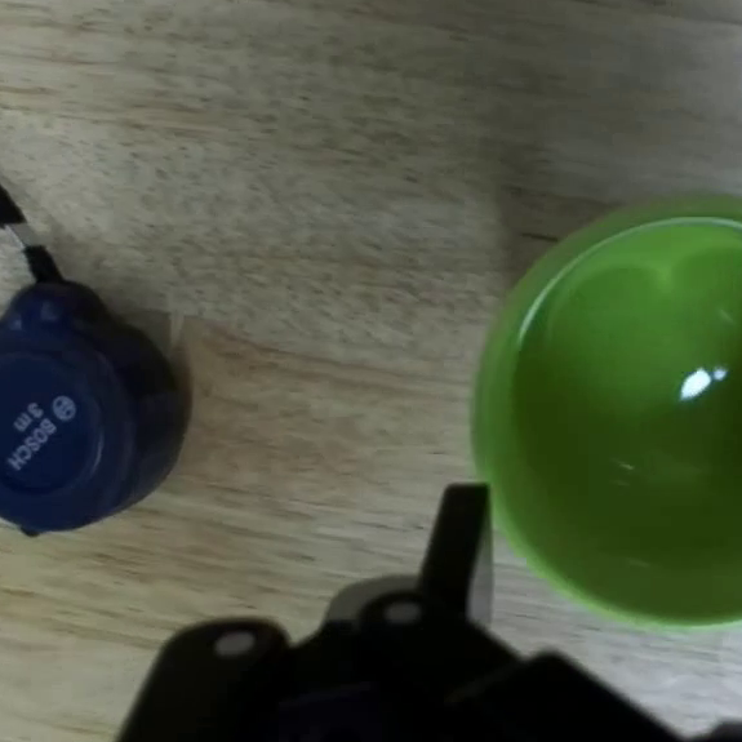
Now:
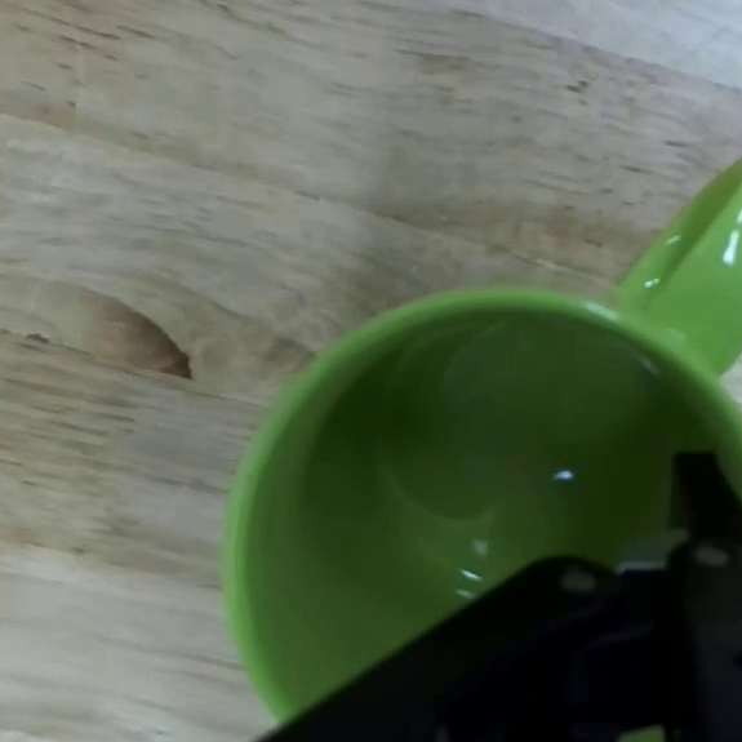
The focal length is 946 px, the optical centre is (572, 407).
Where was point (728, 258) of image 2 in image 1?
moved
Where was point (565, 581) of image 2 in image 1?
on the gripper
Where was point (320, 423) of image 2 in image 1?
out of view
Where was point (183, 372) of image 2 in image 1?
out of view
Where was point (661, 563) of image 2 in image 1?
on the gripper
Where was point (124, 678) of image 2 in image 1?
out of view
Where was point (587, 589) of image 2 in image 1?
on the gripper
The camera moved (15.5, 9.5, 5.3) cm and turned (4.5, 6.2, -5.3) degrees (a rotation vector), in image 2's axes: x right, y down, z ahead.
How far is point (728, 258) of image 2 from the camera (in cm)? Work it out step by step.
In image 1: it moved, so can't triangulate
Estimated depth ≈ 17.0 cm
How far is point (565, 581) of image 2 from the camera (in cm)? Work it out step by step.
In image 1: it moves with the camera, so can't triangulate
Estimated depth ≈ 12.0 cm
